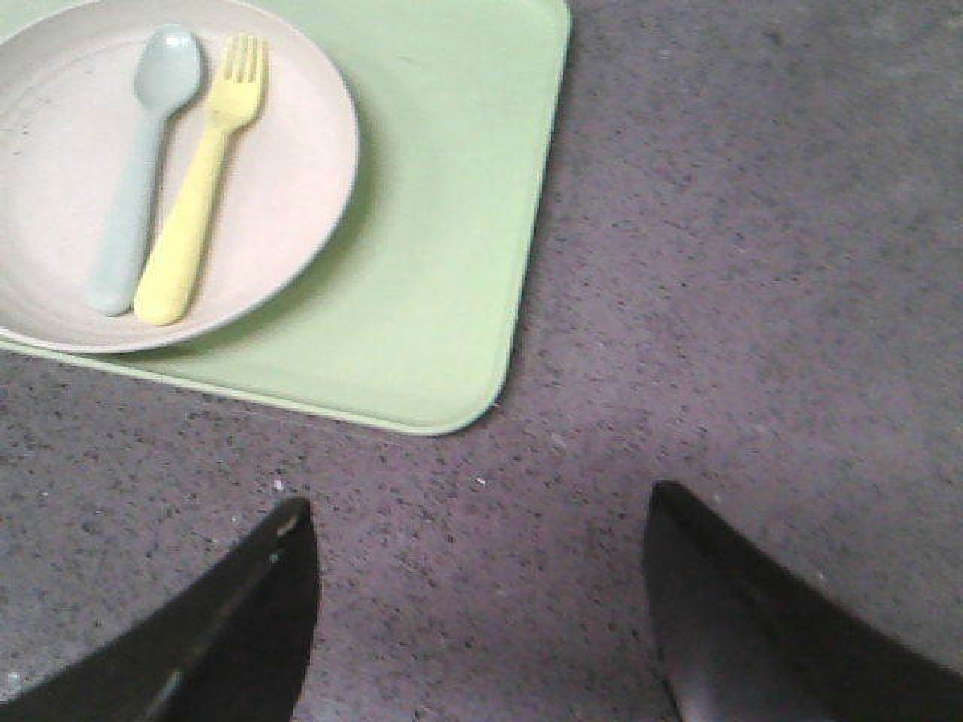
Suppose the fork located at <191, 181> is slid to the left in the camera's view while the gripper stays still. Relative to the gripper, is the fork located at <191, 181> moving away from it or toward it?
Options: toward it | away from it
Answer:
away from it
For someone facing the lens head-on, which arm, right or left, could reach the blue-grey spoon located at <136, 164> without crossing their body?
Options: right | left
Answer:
right
